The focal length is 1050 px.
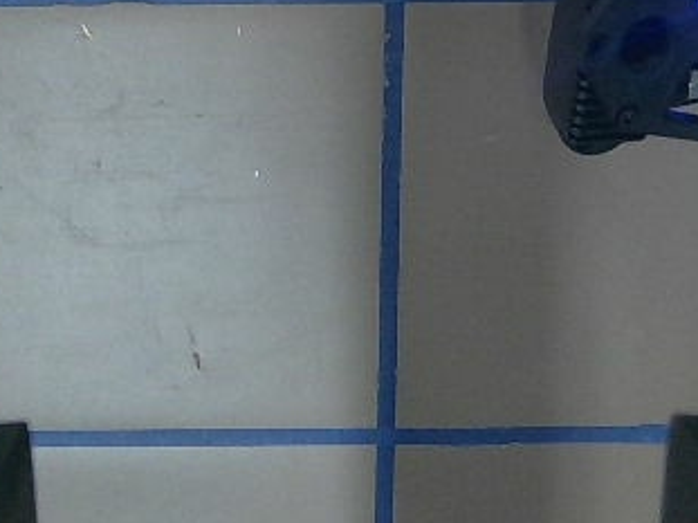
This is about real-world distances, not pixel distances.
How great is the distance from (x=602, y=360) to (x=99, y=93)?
0.981 feet

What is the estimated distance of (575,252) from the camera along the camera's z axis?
55.8 centimetres

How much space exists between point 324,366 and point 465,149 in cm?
13.8

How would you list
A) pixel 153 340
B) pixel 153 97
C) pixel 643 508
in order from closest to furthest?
pixel 153 97 < pixel 153 340 < pixel 643 508

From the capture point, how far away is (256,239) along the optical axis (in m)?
0.544

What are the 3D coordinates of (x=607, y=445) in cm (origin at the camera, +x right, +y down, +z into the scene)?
(13.9, 9.9, 59.0)

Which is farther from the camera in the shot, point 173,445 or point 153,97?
point 173,445

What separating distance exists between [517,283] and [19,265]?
0.856 ft

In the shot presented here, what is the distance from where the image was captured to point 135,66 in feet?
1.688

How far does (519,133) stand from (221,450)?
0.232m

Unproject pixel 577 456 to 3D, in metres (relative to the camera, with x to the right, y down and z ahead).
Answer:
(0.123, 0.105, 0.590)

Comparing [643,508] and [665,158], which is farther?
[643,508]

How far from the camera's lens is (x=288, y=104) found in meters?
0.525

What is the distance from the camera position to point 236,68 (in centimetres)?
51.8

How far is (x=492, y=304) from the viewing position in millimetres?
562

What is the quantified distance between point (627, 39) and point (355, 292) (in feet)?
0.931

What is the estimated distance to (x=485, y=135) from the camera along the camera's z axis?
21.13 inches

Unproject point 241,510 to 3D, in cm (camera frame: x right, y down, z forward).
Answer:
(-6.0, 13.7, 58.6)

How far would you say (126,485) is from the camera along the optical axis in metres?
0.578

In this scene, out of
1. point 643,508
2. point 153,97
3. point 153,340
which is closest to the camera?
point 153,97

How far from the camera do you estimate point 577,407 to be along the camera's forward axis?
0.582 m

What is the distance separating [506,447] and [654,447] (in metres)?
0.080

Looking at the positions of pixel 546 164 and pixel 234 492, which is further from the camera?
pixel 234 492
